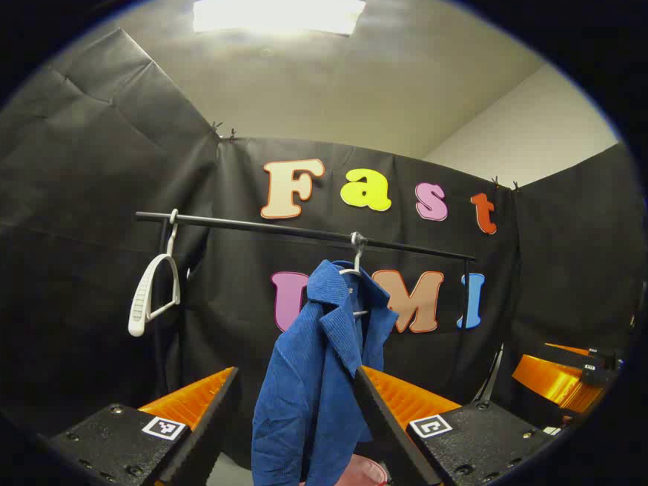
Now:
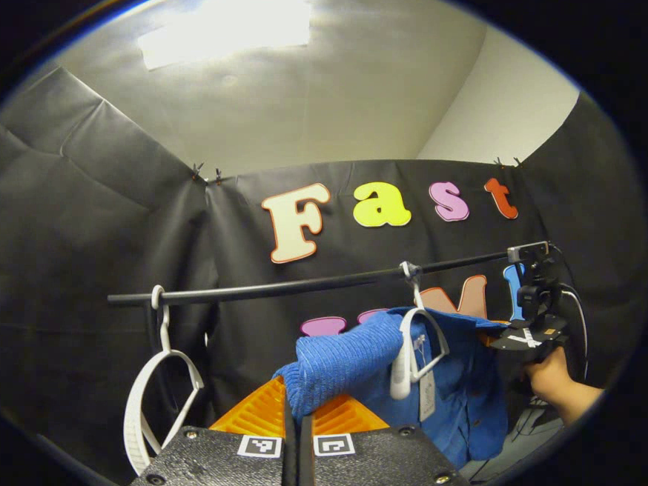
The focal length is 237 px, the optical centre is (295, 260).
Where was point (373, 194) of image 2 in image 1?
[363, 179]
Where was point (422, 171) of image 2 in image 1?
[416, 170]
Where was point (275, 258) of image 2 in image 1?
[264, 213]
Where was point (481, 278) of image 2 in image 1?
[439, 276]
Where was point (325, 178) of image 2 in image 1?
[325, 156]
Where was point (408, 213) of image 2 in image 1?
[389, 202]
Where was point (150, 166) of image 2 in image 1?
[178, 119]
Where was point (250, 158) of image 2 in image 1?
[266, 123]
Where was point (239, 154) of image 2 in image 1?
[257, 118]
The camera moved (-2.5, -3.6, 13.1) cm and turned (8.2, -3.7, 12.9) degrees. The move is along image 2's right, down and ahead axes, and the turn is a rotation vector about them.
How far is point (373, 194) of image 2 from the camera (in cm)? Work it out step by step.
Match in image 1: (363, 179)
Lens distortion: too large to triangulate
Depth ≈ 85.8 cm
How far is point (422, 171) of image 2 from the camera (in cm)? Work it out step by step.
Match in image 1: (416, 170)
Lens distortion: too large to triangulate
Depth ≈ 88.9 cm
